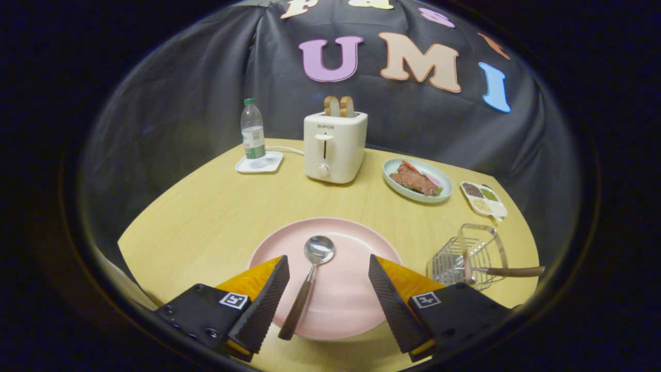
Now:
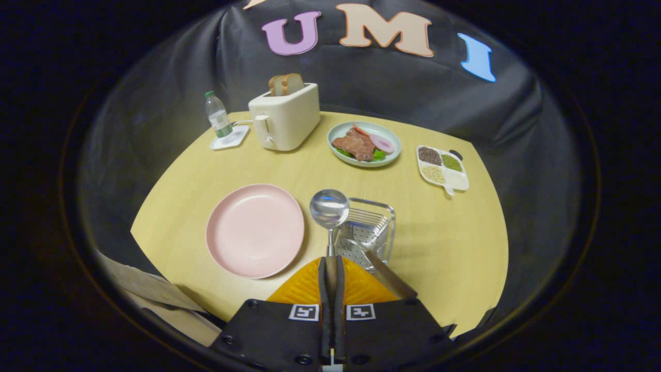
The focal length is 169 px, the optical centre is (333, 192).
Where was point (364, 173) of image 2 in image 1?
[427, 209]
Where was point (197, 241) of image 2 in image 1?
hidden
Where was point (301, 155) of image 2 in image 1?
[358, 190]
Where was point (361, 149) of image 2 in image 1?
[425, 184]
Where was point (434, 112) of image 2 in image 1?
[462, 150]
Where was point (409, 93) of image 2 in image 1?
[441, 131]
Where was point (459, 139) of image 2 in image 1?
[483, 174]
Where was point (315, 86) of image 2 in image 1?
[366, 115]
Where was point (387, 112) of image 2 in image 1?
[420, 150]
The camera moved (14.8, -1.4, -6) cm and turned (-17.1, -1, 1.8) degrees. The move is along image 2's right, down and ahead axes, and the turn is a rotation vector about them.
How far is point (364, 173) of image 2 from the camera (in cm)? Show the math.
Same point in image 1: (427, 209)
Lens distortion: too large to triangulate
Depth ≈ 39.5 cm
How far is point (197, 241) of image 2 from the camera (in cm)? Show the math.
Same point in image 1: hidden, so can't triangulate
Depth ≈ 27.9 cm
